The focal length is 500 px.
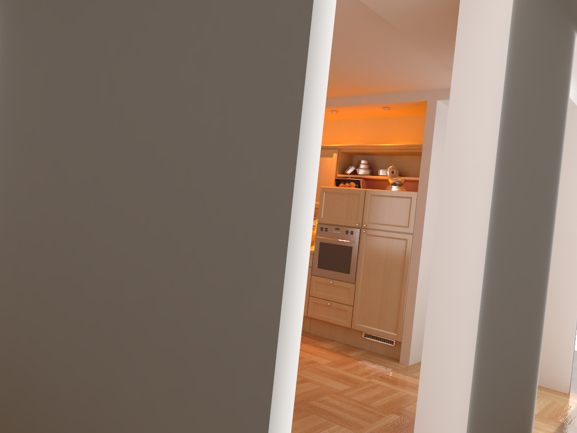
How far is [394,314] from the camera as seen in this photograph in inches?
198

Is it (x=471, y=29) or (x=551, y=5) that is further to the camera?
(x=551, y=5)

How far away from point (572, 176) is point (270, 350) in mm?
4260

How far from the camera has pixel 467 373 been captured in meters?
2.29

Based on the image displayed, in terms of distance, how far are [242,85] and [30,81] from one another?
5.00ft

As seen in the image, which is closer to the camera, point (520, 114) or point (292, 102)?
point (292, 102)

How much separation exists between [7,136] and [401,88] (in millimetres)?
3591

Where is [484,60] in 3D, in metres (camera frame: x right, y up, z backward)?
(0.91, 0.73, -2.33)

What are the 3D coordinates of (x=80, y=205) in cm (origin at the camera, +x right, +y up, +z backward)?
(-86, 5, -206)

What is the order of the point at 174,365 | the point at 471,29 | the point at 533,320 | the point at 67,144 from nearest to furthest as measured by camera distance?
the point at 174,365, the point at 67,144, the point at 471,29, the point at 533,320

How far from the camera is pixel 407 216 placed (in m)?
4.99

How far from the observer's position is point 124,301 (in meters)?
1.82

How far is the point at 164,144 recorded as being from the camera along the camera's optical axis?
1718 millimetres

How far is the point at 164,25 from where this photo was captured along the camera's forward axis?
5.78 feet

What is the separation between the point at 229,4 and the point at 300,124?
0.51 meters

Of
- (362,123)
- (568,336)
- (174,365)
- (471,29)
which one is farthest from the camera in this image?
(362,123)

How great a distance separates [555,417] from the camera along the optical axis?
3.88m

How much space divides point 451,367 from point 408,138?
3755 millimetres

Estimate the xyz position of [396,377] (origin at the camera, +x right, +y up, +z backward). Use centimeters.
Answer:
(96, -144, -447)

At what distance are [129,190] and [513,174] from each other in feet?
5.99

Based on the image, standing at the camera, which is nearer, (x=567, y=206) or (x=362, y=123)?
(x=567, y=206)

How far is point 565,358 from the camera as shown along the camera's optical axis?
4.55 meters

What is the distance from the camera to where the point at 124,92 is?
1901 mm
